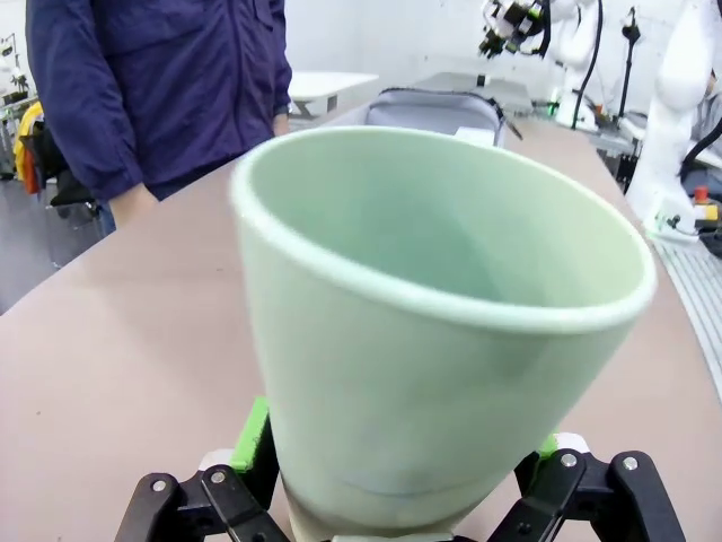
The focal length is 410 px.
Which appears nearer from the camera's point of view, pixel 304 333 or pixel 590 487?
pixel 304 333

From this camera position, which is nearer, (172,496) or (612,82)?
(172,496)

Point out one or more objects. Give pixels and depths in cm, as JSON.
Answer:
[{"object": "cup", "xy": [430, 328], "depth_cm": 5.1}]

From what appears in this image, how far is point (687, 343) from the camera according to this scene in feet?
0.934

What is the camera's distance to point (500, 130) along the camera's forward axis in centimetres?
52.0

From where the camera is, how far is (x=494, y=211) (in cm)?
9.9

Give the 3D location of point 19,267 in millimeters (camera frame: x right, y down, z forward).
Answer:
(-1925, -58, 1725)

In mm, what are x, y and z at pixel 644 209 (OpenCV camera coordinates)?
(642, -153, 762)

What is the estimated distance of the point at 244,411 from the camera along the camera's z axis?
22.6 cm

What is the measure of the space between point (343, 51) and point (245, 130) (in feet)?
8.397

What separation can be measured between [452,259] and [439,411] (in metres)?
0.057

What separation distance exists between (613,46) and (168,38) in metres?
2.859

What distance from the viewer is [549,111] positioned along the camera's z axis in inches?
71.72

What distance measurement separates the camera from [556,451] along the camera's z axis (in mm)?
94

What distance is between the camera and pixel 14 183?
2789 mm

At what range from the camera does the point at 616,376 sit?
10.56 inches

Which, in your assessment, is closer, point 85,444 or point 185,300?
point 85,444

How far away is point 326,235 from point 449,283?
3.7 cm
